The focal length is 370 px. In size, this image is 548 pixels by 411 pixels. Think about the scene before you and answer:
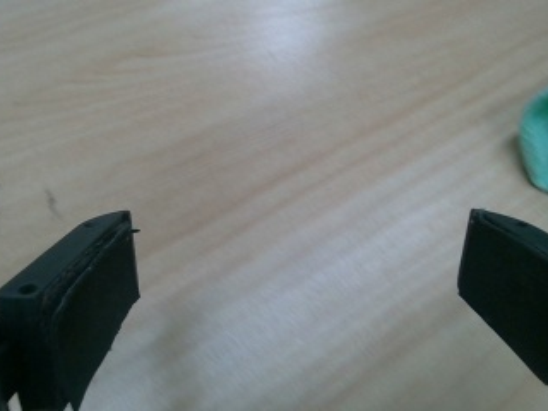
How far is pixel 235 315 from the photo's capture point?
0.124 metres

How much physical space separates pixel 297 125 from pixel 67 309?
126mm

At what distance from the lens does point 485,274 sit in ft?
0.288

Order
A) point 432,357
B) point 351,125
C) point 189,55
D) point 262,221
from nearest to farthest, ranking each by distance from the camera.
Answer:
point 432,357, point 262,221, point 351,125, point 189,55

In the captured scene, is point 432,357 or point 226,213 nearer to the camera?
point 432,357

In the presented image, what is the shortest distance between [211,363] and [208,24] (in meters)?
0.173

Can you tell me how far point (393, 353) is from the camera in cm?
12.0

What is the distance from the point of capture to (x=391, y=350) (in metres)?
0.120

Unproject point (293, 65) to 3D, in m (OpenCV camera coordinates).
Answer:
(0.010, -0.070, 0.187)

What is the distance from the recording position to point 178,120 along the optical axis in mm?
167

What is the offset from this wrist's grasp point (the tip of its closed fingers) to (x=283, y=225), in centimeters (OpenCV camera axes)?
(-0.1, 0.0, 2.8)

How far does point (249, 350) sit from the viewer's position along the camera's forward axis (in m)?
0.119

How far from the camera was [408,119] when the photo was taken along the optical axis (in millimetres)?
170

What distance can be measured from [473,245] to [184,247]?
0.093 m

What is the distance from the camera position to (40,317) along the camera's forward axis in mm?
56

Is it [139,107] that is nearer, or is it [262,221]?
[262,221]

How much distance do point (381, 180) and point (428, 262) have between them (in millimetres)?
37

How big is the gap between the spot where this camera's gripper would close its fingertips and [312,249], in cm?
2.6

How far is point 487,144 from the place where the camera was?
0.164 metres

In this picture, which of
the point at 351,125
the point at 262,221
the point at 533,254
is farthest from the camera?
the point at 351,125

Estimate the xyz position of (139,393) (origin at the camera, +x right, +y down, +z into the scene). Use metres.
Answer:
(-0.041, 0.057, 0.111)

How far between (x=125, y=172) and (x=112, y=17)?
110 mm

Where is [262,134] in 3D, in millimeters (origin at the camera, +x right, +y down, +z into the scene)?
(-5, -31, 164)

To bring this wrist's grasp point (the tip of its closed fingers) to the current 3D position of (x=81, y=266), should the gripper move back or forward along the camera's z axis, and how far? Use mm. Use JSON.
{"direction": "back", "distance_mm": 46}

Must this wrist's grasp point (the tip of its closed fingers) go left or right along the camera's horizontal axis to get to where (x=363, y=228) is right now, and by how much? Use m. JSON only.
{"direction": "right", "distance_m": 0.029}

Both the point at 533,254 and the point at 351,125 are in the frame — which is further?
the point at 351,125

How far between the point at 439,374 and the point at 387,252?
42 mm
